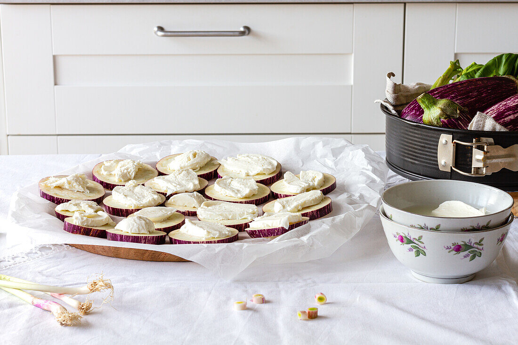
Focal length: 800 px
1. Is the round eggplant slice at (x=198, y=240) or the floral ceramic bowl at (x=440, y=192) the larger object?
The floral ceramic bowl.
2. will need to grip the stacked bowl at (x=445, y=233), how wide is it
0.122 meters.
